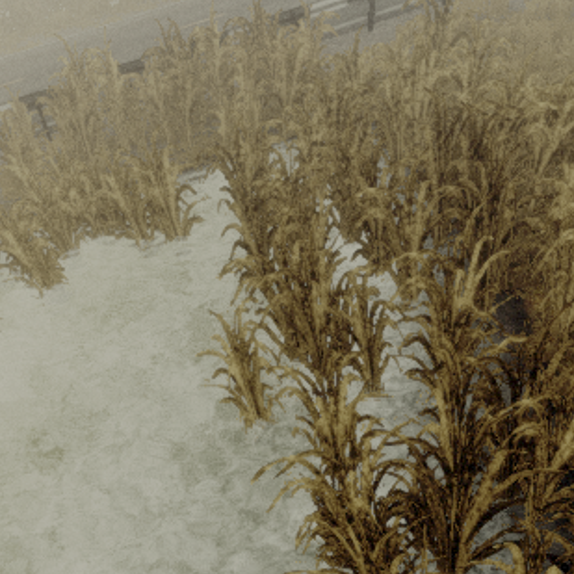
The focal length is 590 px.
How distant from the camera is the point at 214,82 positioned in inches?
469

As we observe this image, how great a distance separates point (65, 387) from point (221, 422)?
2403 millimetres

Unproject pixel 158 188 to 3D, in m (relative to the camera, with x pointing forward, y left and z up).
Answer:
(8.88, 1.94, 1.41)

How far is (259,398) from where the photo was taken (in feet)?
19.7

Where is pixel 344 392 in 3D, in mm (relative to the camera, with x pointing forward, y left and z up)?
(4978, -440, -895)

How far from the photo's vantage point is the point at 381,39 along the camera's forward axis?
15.1 metres

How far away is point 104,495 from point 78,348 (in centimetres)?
277

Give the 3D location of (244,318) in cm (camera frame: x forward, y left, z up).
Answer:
(809, 62, -46)

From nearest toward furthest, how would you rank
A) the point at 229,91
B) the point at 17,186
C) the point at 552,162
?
the point at 552,162, the point at 17,186, the point at 229,91

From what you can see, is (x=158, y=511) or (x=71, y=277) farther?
(x=71, y=277)

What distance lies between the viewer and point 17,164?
9607 mm

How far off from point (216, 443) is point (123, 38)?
14655 millimetres

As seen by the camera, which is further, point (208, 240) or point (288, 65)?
point (288, 65)

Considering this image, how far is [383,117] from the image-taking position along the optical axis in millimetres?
9523

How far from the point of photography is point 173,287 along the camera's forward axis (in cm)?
898

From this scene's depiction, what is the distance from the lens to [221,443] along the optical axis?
6369 mm

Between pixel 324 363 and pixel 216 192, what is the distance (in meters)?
5.53

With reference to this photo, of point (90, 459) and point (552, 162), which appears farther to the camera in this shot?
point (552, 162)

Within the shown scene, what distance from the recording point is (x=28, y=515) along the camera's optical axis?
19.3 ft

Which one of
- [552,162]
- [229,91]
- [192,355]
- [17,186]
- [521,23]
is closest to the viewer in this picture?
[192,355]

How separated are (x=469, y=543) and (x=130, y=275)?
6.64 m

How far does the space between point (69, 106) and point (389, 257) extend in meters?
6.49

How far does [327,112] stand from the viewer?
9228 mm
